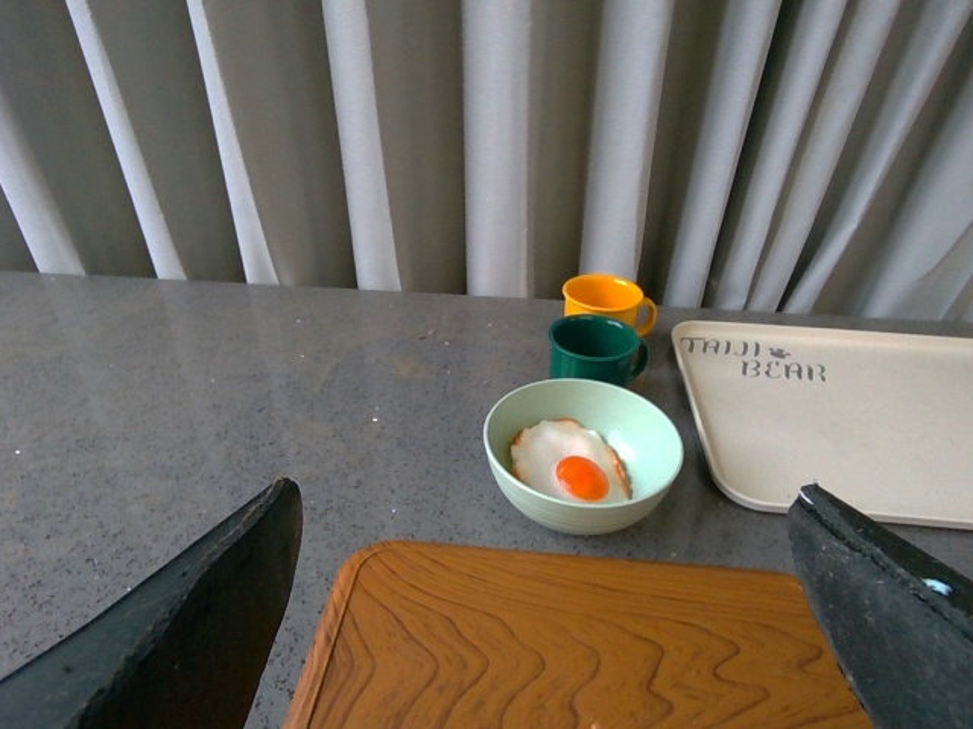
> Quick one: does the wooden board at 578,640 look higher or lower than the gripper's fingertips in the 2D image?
lower
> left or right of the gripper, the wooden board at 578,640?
right
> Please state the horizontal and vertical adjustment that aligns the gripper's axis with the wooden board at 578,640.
40 mm right and 210 mm down
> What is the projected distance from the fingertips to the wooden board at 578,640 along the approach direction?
about 127 mm
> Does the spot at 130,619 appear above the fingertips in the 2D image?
no
